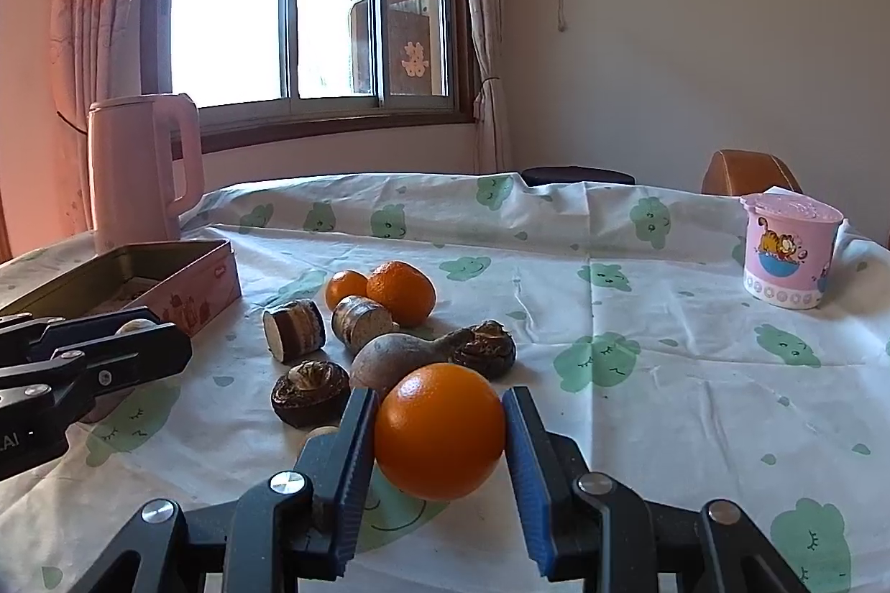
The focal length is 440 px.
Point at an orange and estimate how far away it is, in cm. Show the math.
Position in the image: (441, 420)
Opposite edges: (382, 403), (498, 461)
Size in pixels = √((498 - 382)² + (461 - 403)²) = 130 px
True size ≈ 3.3 cm
Distance = focal length · true size / size in pixels = 440 · 3.3 / 130 = 11.2 cm
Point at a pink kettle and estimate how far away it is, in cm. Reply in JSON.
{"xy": [137, 206], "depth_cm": 48.1}
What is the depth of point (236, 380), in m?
0.234
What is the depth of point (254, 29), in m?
1.338
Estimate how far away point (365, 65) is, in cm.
185.6
